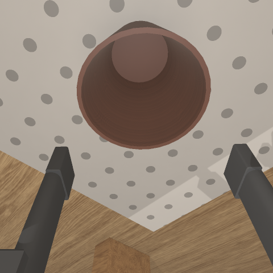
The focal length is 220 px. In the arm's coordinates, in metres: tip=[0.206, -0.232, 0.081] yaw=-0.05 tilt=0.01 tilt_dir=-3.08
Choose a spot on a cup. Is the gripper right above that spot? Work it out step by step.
Cup: at (143, 87)
Going straight down, the gripper lands at: (142, 77)
Gap right in the image ≈ 0.001 m
Gap up in the image ≈ -0.007 m
Image right, in the arm's axes = (cos(yaw), sin(yaw)) = (cos(-0.05), sin(-0.05)) = (0.999, -0.050)
Image up, in the arm's axes = (-sin(yaw), cos(yaw)) = (0.050, 0.999)
Move = gap right · image right + gap up · image up = 0.001 · (0.999, -0.050) + (-0.007) · (0.050, 0.999) = (0.001, -0.007) m
Target = tip + move = (0.206, -0.232) + (0.001, -0.007) = (0.207, -0.239) m
Length of the move = √(0.001² + (-0.007)²) = 0.007 m
Lined up (within 0.02 m)? 0.007 < 0.02, so yes
